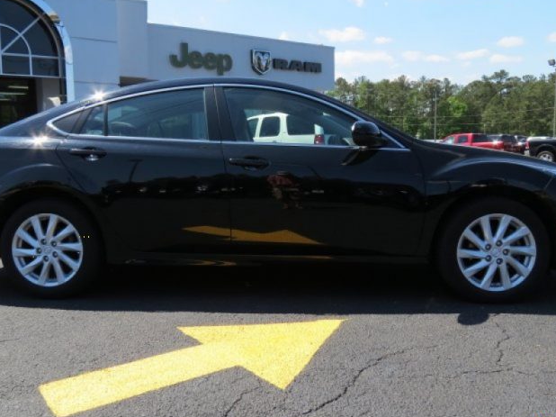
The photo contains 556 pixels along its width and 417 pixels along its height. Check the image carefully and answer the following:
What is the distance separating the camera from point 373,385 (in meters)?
2.65

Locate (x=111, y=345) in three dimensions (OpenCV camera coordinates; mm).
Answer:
(-969, 792, 3085)

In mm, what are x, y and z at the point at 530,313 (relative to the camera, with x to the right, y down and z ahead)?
(1702, 708, 3689)

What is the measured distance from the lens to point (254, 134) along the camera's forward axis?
3933 millimetres

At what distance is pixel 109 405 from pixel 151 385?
24cm

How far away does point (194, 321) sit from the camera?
349cm

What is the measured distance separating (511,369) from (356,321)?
3.15 feet

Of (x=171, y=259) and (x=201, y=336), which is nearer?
(x=201, y=336)

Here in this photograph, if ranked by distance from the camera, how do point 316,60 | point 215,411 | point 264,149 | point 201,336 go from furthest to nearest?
point 316,60 → point 264,149 → point 201,336 → point 215,411

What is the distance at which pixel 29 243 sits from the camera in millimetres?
3833

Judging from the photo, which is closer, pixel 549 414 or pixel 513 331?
pixel 549 414

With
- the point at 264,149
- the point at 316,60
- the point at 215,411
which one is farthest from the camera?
the point at 316,60

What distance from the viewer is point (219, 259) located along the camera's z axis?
12.6ft

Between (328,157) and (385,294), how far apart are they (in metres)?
1.14

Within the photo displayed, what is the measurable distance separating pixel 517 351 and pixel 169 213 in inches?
92.9

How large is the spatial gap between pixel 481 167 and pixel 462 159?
0.14m

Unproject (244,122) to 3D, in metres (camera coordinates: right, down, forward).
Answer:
(-0.25, -0.64, 3.93)

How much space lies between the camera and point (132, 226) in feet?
12.5

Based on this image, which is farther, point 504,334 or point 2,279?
point 2,279

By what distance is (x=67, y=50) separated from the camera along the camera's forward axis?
1663 cm

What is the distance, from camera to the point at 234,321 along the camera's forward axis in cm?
349

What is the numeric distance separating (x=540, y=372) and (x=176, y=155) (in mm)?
2612

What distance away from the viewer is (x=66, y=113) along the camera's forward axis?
399 cm
